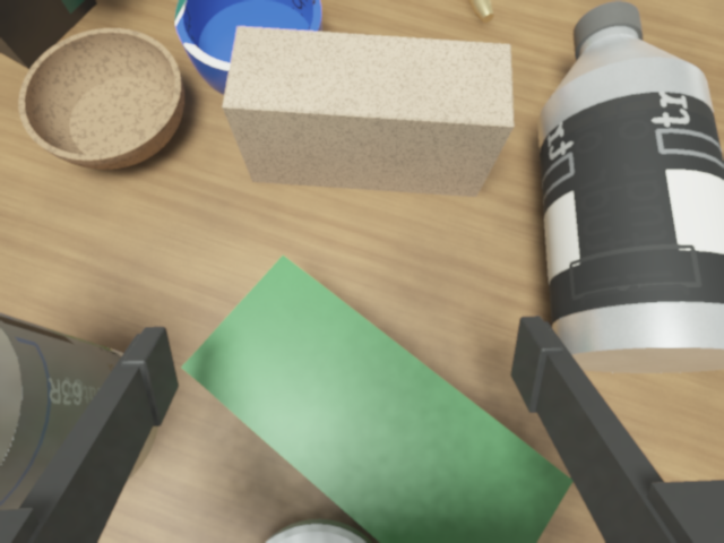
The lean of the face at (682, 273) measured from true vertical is 82 deg.
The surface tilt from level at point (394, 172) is 90 deg.
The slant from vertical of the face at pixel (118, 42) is 10 deg.
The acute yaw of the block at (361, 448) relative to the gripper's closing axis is 40 deg.
